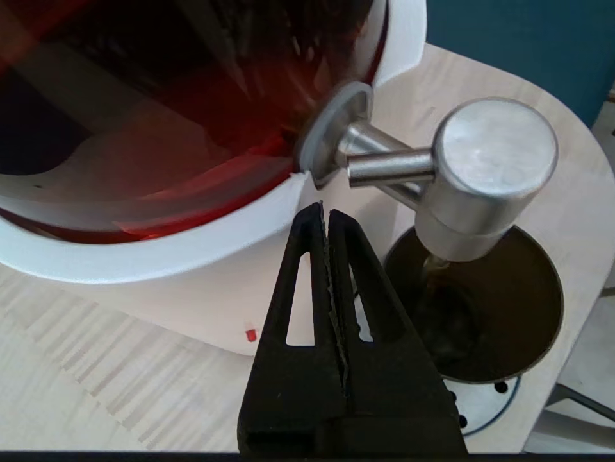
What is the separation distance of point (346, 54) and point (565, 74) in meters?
0.82

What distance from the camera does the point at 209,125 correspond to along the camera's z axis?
0.10 metres

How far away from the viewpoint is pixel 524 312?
212 millimetres

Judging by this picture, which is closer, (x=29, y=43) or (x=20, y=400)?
(x=29, y=43)

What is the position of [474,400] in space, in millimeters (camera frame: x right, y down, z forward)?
(107, 109, 273)

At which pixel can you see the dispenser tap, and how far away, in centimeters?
(466, 176), 8.3 centimeters

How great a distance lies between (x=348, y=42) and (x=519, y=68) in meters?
0.80

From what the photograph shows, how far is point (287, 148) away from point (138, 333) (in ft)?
1.00

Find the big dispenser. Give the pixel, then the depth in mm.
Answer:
(129, 253), 125 mm

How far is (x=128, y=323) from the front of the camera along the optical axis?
36.9cm

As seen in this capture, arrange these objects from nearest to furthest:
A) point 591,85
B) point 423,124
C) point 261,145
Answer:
1. point 261,145
2. point 423,124
3. point 591,85

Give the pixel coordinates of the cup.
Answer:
(475, 308)

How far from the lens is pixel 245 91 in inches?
3.95

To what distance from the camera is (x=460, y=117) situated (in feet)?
0.29

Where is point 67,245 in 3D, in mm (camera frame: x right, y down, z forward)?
(-77, 5, 128)

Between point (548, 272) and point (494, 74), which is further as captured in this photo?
point (494, 74)

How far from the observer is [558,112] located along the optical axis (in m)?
0.39

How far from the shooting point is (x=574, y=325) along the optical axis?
0.33m

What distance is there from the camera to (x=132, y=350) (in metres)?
0.36

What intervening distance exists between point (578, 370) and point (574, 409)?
0.23 metres
